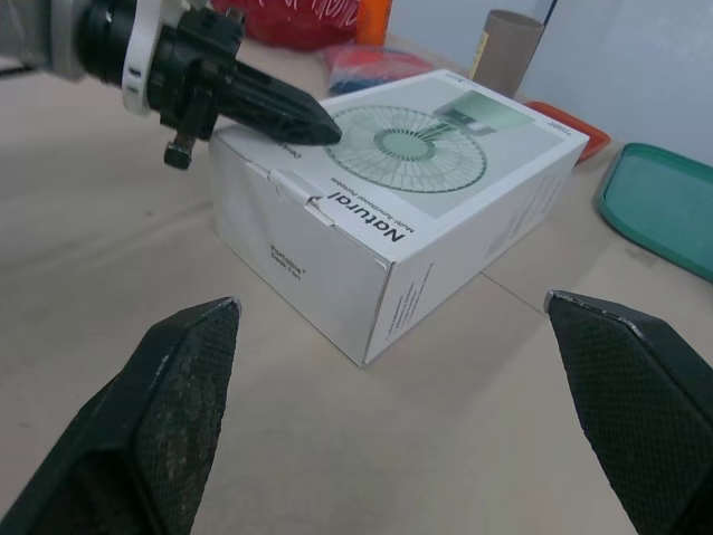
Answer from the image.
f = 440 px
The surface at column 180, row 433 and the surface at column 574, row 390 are 7.6 centimeters apart.
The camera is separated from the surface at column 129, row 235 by 31.8 centimeters.
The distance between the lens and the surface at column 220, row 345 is 8.9 centimeters.
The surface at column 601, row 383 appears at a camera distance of 7.9 centimeters.
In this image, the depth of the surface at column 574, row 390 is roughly 9.0 centimeters.
